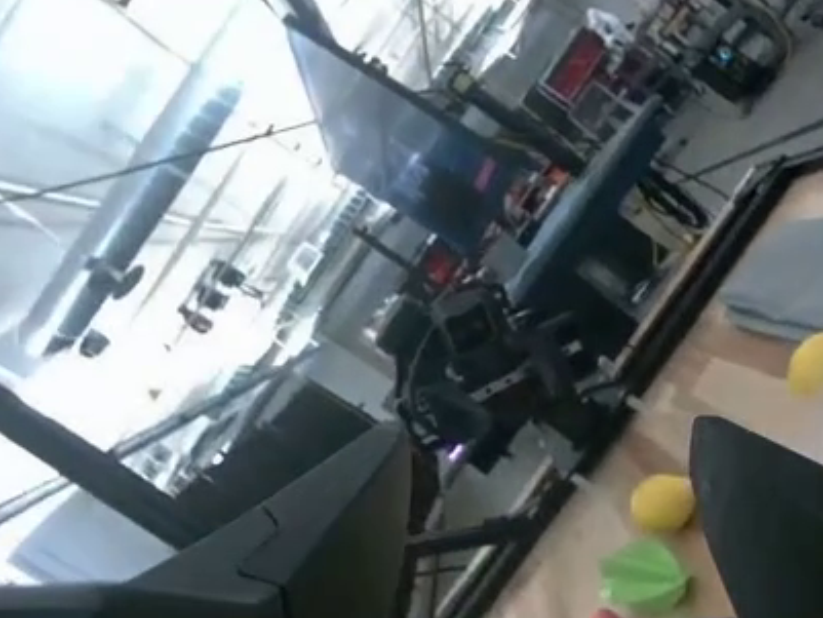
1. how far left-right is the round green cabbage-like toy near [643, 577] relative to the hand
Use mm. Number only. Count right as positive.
94
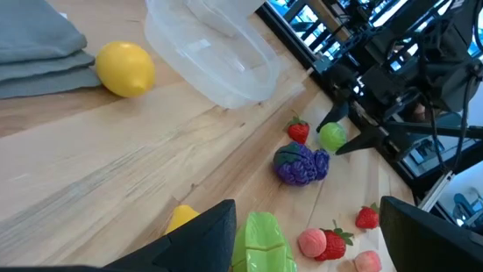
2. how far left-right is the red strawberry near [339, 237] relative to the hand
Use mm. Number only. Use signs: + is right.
55
